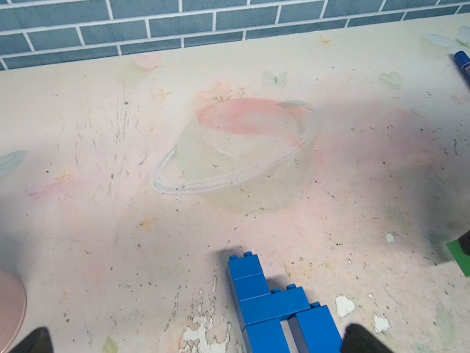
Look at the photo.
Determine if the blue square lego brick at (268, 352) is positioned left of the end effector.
Nope

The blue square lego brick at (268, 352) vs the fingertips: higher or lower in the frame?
In the frame, the blue square lego brick at (268, 352) appears lower than the fingertips.

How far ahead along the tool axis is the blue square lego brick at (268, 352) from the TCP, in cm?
The axial distance from the jaws to the blue square lego brick at (268, 352) is 9.6cm.

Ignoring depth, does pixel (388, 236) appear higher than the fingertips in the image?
Yep.

